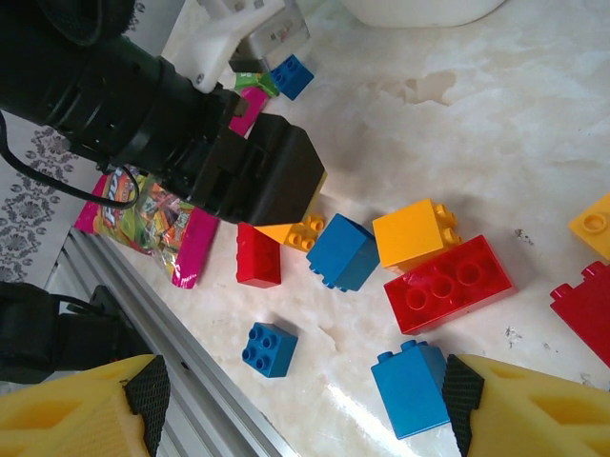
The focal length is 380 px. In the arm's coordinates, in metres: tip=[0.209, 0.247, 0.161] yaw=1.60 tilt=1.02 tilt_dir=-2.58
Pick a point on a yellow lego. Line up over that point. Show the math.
Yellow lego: pixel (414, 233)
Going straight down, the gripper lands at: (483, 377)
Offset right in the picture: about -0.016 m
Offset up in the picture: about 0.077 m
Picture right, in the arm's axes = (cos(yaw), sin(yaw)) = (cos(1.60), sin(1.60)) = (-0.029, 1.000)
Picture up, in the arm's axes = (-sin(yaw), cos(yaw)) = (-1.000, -0.029)
Move = offset right * picture right + offset up * picture up = -0.016 * (-0.029, 1.000) + 0.077 * (-1.000, -0.029) = (-0.077, -0.018) m
New position = tip + move = (0.209, 0.247) + (-0.077, -0.018) = (0.132, 0.229) m
Length of the move = sqrt((-0.077)^2 + (-0.018)^2) = 0.079 m
Lined up before the move (within 0.02 m)? 0.079 >= 0.02, so no
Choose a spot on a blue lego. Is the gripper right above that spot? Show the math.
Blue lego: pixel (410, 376)
Going straight down, the gripper lands at: (483, 377)
Offset right in the picture: about -0.028 m
Offset up in the picture: about 0.000 m
Picture right, in the arm's axes = (cos(yaw), sin(yaw)) = (cos(1.60), sin(1.60)) = (-0.029, 1.000)
Picture up, in the arm's axes = (-sin(yaw), cos(yaw)) = (-1.000, -0.029)
Move = offset right * picture right + offset up * picture up = -0.028 * (-0.029, 1.000) + 0.000 * (-1.000, -0.029) = (0.001, -0.028) m
New position = tip + move = (0.209, 0.247) + (0.001, -0.028) = (0.210, 0.219) m
Length of the move = sqrt(0.001^2 + (-0.028)^2) = 0.028 m
Lined up (within 0.02 m)? 0.028 >= 0.02, so no
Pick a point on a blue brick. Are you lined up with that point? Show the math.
Blue brick: pixel (344, 254)
Going straight down, the gripper lands at: (483, 377)
Offset right in the picture: about -0.064 m
Offset up in the picture: about 0.074 m
Picture right, in the arm's axes = (cos(yaw), sin(yaw)) = (cos(1.60), sin(1.60)) = (-0.029, 1.000)
Picture up, in the arm's axes = (-sin(yaw), cos(yaw)) = (-1.000, -0.029)
Move = offset right * picture right + offset up * picture up = -0.064 * (-0.029, 1.000) + 0.074 * (-1.000, -0.029) = (-0.072, -0.066) m
New position = tip + move = (0.209, 0.247) + (-0.072, -0.066) = (0.137, 0.181) m
Length of the move = sqrt((-0.072)^2 + (-0.066)^2) = 0.098 m
Lined up (within 0.02 m)? 0.098 >= 0.02, so no
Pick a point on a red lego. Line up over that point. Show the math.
Red lego: pixel (439, 290)
Going straight down, the gripper lands at: (483, 377)
Offset right in the picture: about -0.010 m
Offset up in the picture: about 0.044 m
Picture right, in the arm's axes = (cos(yaw), sin(yaw)) = (cos(1.60), sin(1.60)) = (-0.029, 1.000)
Picture up, in the arm's axes = (-sin(yaw), cos(yaw)) = (-1.000, -0.029)
Move = offset right * picture right + offset up * picture up = -0.010 * (-0.029, 1.000) + 0.044 * (-1.000, -0.029) = (-0.044, -0.011) m
New position = tip + move = (0.209, 0.247) + (-0.044, -0.011) = (0.165, 0.236) m
Length of the move = sqrt((-0.044)^2 + (-0.011)^2) = 0.045 m
Lined up before the move (within 0.02 m)? 0.045 >= 0.02, so no
